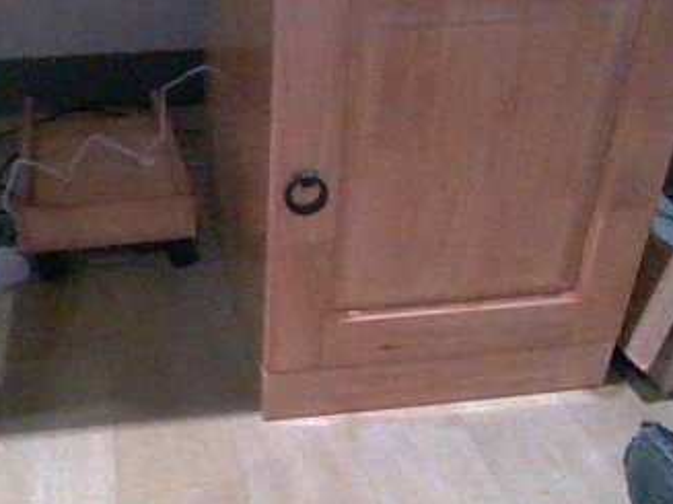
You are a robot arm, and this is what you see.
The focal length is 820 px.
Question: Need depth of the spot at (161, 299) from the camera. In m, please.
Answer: 1.149 meters

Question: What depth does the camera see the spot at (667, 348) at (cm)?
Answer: 96.0 centimeters

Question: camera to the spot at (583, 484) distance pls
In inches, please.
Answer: 34.9 inches

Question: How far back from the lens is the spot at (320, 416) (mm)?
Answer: 916 millimeters

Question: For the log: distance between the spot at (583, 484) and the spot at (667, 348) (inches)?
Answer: 7.4 inches

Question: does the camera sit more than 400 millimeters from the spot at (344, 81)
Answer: Yes

